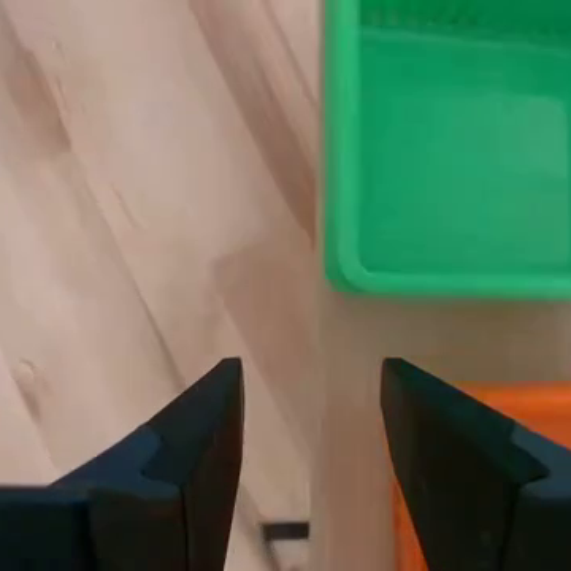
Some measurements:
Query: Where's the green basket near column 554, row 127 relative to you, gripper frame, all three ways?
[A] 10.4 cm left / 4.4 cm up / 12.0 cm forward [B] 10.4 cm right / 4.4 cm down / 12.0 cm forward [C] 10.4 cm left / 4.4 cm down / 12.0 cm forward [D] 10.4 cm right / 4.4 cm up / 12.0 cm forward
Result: [D]
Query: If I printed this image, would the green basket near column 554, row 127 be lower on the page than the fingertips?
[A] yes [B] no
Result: [B]
